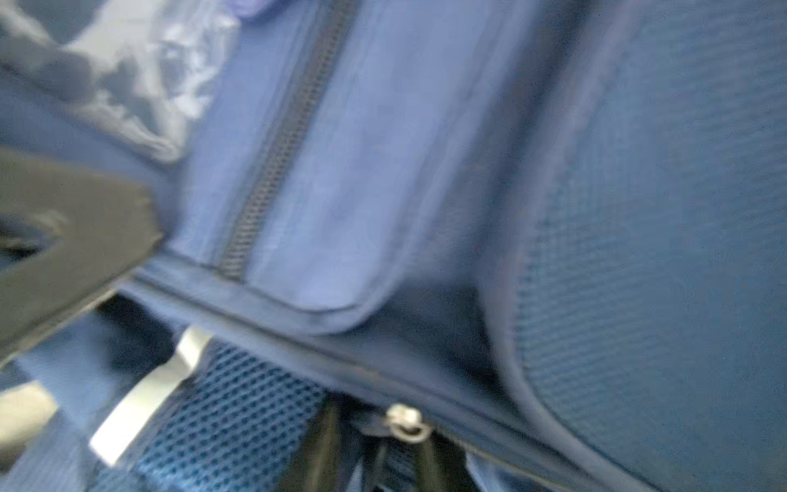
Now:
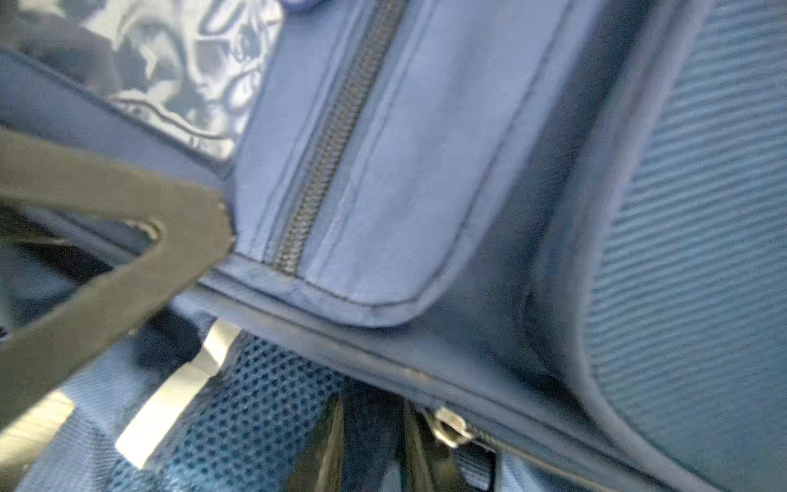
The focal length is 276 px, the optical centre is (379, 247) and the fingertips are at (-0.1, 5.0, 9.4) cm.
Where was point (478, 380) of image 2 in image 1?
[434, 380]
